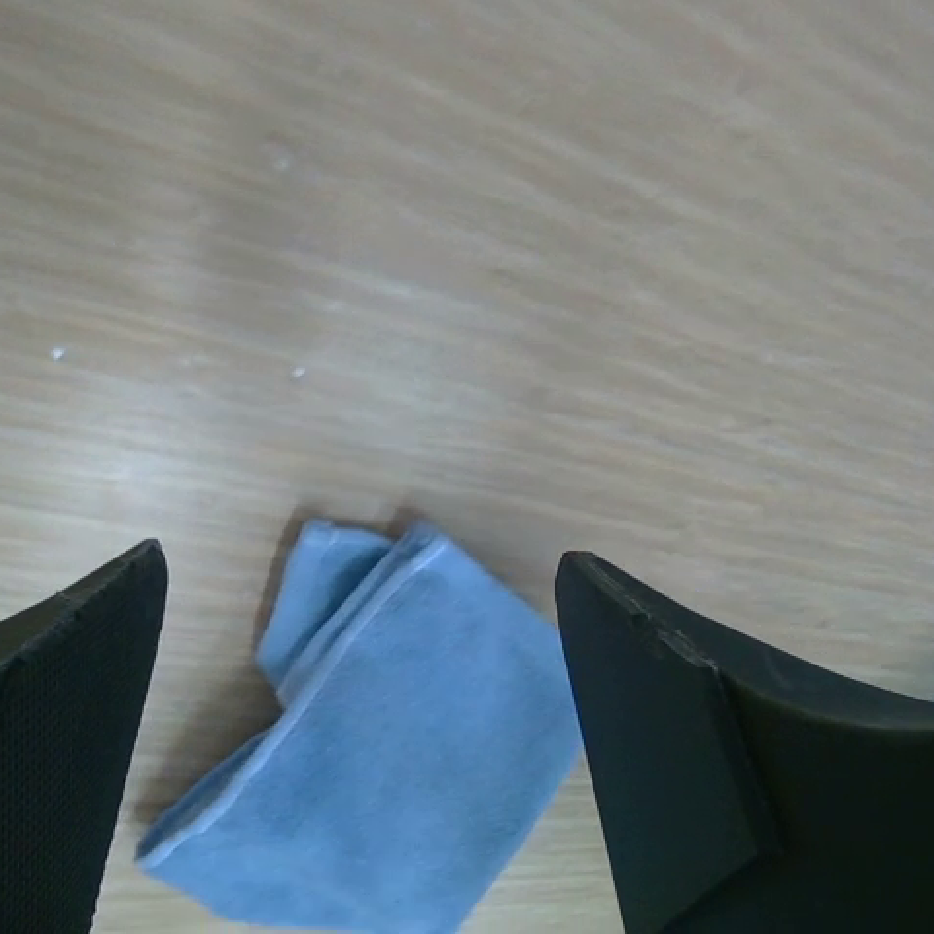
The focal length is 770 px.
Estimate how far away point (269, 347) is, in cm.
27.5
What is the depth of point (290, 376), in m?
0.282
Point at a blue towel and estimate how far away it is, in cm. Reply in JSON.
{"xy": [419, 750], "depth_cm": 30.3}
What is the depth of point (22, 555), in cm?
27.0
